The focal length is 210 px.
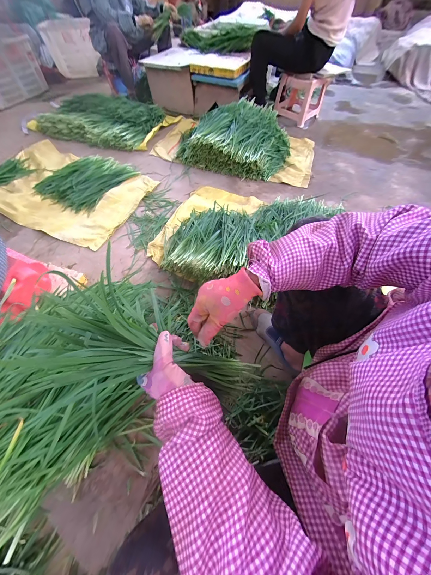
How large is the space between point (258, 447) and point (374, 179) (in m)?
1.468

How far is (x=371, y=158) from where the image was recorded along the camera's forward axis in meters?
1.334

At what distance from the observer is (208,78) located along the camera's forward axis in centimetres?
130.2

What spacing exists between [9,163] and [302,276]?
65.59 inches

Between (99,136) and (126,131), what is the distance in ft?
0.528

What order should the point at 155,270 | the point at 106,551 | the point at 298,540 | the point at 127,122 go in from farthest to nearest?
the point at 127,122 → the point at 155,270 → the point at 106,551 → the point at 298,540

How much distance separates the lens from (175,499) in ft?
0.740

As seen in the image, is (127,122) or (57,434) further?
(127,122)

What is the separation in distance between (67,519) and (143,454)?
14.0cm

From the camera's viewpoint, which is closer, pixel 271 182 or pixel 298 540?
pixel 298 540

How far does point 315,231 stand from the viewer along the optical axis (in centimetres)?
34.5

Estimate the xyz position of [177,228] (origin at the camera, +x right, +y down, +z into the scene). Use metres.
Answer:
(-0.174, -0.271, 0.937)

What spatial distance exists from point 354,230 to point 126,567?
1.595 feet

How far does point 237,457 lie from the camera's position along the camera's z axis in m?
0.248

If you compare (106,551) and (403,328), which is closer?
(403,328)

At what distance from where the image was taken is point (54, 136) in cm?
132.3

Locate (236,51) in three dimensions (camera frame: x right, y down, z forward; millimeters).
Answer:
(133, -1518, 1322)

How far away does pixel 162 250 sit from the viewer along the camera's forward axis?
882 mm

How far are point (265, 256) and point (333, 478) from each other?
0.947 feet

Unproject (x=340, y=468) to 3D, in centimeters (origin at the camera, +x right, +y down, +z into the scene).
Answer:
(14.7, 21.2, 24.1)

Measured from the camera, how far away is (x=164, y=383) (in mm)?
266

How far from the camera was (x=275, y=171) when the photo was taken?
1.185m

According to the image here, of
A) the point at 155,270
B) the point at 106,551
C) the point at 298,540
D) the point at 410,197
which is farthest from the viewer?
the point at 410,197
